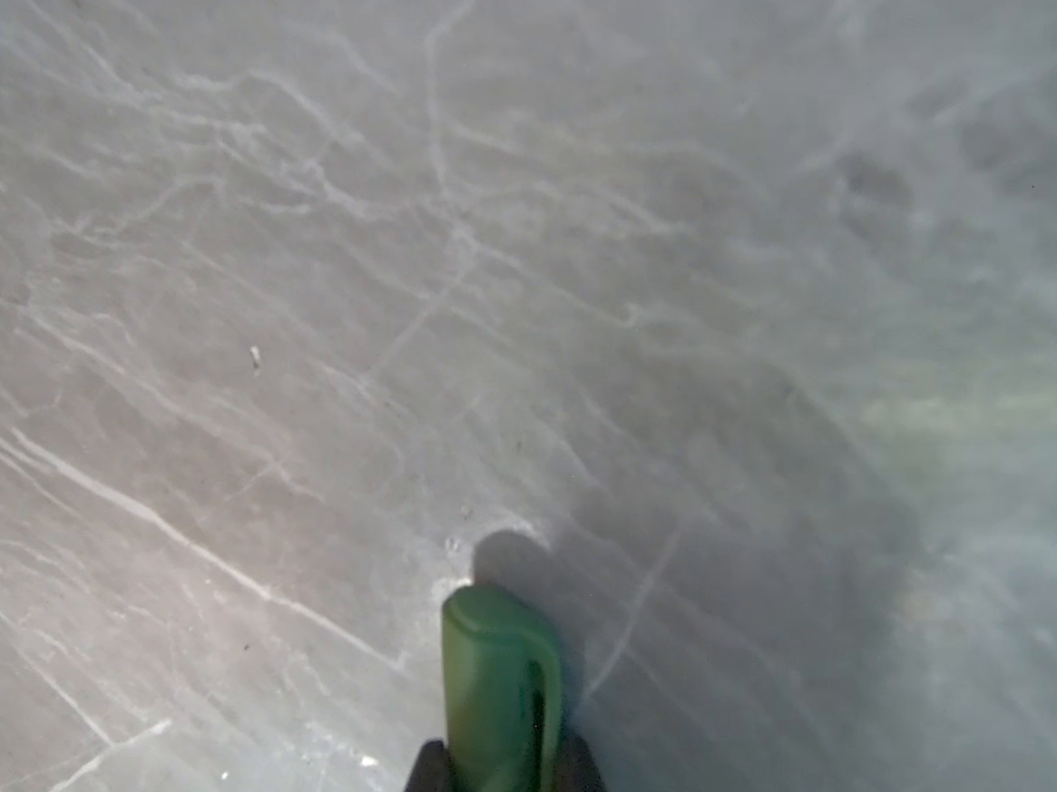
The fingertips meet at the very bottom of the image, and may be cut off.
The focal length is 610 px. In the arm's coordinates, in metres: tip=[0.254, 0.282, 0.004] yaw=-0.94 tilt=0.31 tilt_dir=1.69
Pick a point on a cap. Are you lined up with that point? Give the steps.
Cap: at (495, 674)
Where the gripper would land: (512, 772)
Error right in the picture ≈ -0.001 m
Error up in the picture ≈ 0.023 m
Picture right, in the arm's axes = (cos(yaw), sin(yaw)) = (cos(-0.94), sin(-0.94)) = (0.590, -0.808)
Picture up, in the arm's axes = (-sin(yaw), cos(yaw)) = (0.808, 0.590)
Move = error right × picture right + error up × picture up = -0.001 × (0.590, -0.808) + 0.023 × (0.808, 0.590) = (0.018, 0.014) m
Goal = tip + move = (0.254, 0.282) + (0.018, 0.014) = (0.272, 0.296) m
Length of the move = √(0.018² + 0.014²) = 0.023 m
Lined up (within 0.02 m)? 0.023 ≥ 0.02, so no
